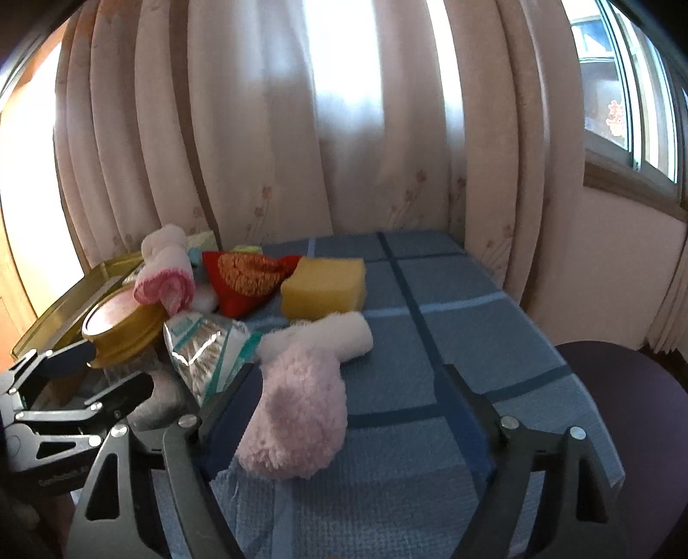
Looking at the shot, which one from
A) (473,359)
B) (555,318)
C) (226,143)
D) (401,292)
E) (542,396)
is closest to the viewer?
(542,396)

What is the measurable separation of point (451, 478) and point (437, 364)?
0.09 meters

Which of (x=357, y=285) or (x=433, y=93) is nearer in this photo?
(x=357, y=285)

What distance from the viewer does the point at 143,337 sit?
6.81 inches

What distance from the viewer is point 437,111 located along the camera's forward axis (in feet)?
0.96

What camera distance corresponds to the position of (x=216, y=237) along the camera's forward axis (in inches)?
16.03

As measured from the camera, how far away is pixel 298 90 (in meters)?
0.28

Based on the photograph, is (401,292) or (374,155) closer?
(401,292)

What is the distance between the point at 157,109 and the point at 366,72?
1.050 feet

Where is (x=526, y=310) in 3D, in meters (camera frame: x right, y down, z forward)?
(0.319, 0.026, 0.392)

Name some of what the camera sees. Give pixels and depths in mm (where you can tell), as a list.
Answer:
- dark purple chair seat [623, 387]
- red pouch [244, 280]: 239 mm
- yellow sponge [323, 288]: 202 mm
- fluffy pink cloth [300, 413]: 100 mm

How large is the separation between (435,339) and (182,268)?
21.1cm

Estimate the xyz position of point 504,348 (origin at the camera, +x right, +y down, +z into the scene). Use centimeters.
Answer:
(12.2, 4.1, 17.7)

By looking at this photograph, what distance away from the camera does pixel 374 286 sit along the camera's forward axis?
0.898 ft

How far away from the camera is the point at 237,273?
0.23 m

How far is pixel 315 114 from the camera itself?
0.30 m

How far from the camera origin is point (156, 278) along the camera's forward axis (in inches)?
6.80

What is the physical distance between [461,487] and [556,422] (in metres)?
0.08
